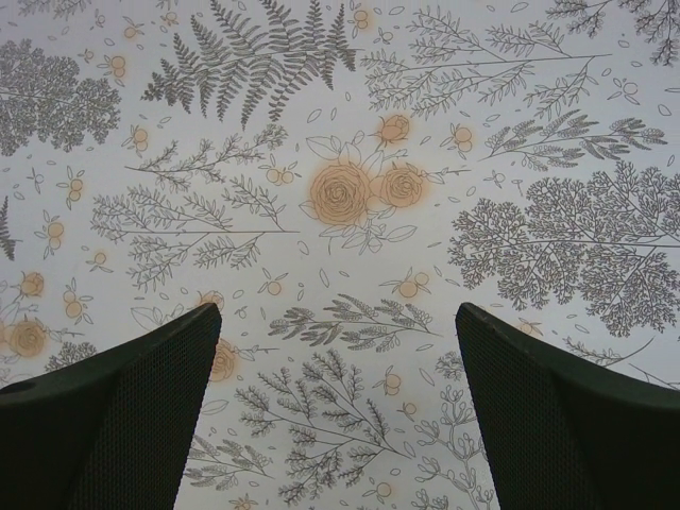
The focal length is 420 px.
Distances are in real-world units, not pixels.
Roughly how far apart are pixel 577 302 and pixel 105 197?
12.93 inches

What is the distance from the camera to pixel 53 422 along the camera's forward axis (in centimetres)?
6.5

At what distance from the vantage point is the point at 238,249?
286mm

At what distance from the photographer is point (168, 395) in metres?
0.11

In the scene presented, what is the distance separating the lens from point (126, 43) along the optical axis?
12.04 inches

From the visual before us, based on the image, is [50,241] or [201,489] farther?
[50,241]

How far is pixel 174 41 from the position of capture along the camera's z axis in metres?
0.30

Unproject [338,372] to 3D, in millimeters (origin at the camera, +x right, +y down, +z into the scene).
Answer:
(-1, 74, 273)

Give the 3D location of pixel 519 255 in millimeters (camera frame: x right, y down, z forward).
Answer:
(113, -3, 262)

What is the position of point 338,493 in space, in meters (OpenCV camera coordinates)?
(-0.001, 0.151, 0.269)

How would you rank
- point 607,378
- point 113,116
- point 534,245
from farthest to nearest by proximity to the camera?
point 113,116 > point 534,245 > point 607,378

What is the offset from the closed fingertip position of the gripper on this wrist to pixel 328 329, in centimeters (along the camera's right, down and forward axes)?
(-0.6, 2.7, 12.6)

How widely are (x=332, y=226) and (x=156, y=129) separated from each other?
14.7cm

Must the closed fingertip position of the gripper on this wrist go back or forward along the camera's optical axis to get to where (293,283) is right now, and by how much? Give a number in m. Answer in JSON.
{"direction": "forward", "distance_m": 0.131}

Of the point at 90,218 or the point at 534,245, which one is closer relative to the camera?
the point at 534,245

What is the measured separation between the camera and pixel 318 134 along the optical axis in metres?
0.28

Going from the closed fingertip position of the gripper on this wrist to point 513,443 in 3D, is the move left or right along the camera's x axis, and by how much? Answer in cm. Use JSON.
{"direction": "right", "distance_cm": 4.4}

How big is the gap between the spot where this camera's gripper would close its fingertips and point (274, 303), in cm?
13.9

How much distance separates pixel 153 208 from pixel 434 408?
23.5 centimetres

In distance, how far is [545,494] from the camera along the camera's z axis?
85 millimetres

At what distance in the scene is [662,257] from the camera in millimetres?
251

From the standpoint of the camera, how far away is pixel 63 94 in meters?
0.31

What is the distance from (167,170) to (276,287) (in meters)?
0.12

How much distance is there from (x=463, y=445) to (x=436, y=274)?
0.356 feet

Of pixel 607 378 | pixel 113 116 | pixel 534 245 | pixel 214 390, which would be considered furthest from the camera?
pixel 113 116

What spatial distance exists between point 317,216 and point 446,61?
0.13 m

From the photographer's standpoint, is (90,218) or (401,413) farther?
(90,218)
